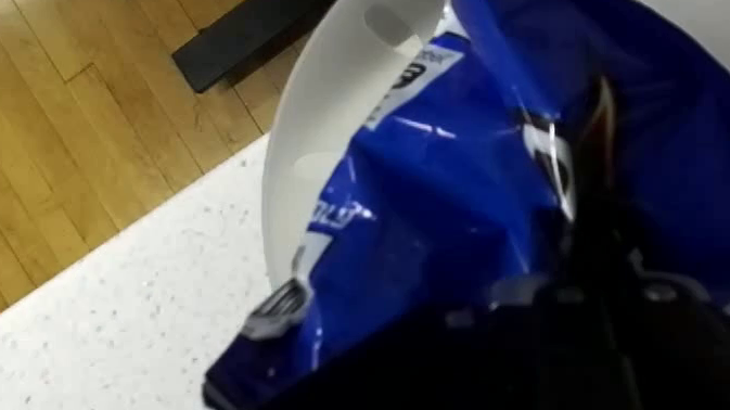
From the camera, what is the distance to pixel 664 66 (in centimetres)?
15.3

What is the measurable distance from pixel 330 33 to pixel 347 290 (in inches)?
4.67

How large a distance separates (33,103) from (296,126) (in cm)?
122.0

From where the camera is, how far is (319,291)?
0.16m

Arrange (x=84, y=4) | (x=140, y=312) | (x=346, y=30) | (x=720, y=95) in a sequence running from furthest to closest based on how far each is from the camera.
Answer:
(x=84, y=4) > (x=140, y=312) > (x=346, y=30) > (x=720, y=95)

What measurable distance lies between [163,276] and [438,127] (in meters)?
0.23

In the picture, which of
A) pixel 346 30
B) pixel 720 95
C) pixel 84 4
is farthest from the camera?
pixel 84 4

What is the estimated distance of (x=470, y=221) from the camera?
163 millimetres

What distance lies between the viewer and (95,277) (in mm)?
365

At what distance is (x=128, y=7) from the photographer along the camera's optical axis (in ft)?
4.28

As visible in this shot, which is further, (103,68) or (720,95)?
(103,68)

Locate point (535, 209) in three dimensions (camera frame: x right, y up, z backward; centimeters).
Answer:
(3.4, -0.1, -15.6)

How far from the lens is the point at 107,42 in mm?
1317

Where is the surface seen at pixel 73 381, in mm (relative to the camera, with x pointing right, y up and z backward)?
(-130, -79, -371)

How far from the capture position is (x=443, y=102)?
0.17 metres

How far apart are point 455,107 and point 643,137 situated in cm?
3.9

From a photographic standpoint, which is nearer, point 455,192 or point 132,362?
point 455,192

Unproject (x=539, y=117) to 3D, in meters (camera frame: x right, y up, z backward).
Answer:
(0.034, 0.017, -0.150)

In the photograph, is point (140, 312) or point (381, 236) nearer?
point (381, 236)

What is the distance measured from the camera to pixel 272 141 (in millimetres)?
254

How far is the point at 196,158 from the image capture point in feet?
4.31

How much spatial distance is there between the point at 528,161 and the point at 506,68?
0.02 m

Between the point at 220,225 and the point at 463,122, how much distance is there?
207mm
